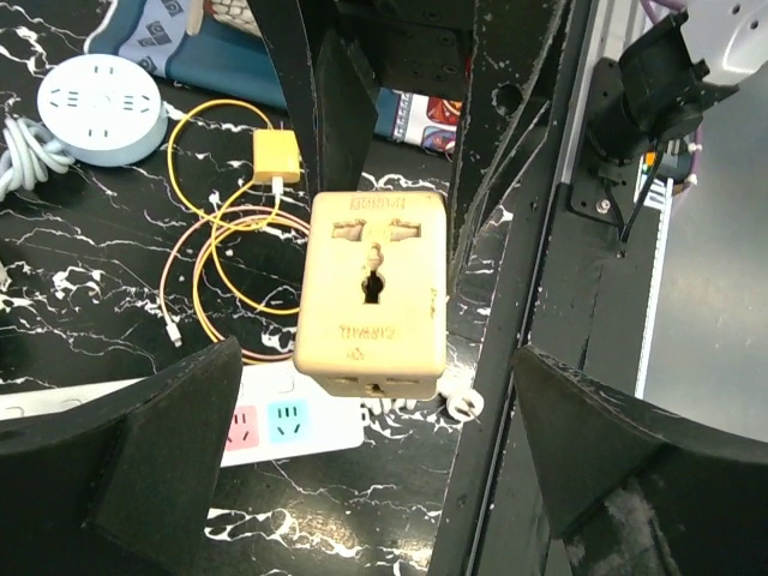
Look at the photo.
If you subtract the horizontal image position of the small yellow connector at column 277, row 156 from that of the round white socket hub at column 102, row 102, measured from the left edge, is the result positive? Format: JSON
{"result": "no"}
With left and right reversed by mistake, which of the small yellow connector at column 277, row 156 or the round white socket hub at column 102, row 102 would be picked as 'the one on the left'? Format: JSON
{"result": "the small yellow connector"}
